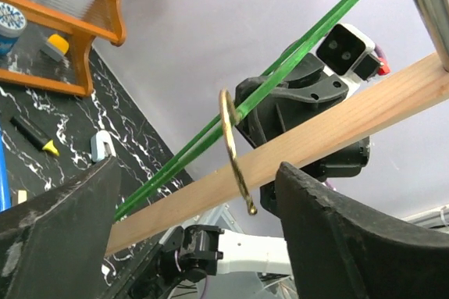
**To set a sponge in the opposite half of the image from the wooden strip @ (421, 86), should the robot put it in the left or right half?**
Left.

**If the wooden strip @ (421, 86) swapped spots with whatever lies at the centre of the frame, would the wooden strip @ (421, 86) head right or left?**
Left.

